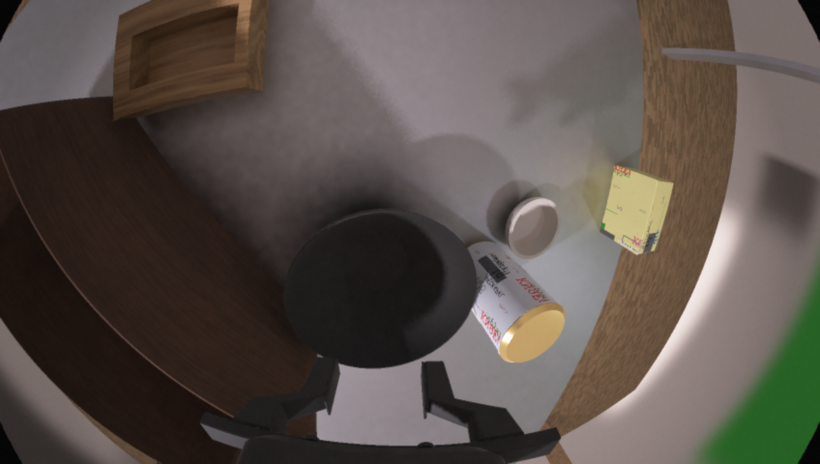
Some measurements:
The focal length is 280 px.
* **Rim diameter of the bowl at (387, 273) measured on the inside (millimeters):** 156 mm
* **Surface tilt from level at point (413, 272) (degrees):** 45°
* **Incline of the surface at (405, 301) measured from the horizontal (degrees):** 47°
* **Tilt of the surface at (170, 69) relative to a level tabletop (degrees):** 0°
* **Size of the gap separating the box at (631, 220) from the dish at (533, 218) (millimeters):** 107 mm
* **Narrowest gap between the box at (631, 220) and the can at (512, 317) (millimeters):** 168 mm
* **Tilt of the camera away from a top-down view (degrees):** 27°
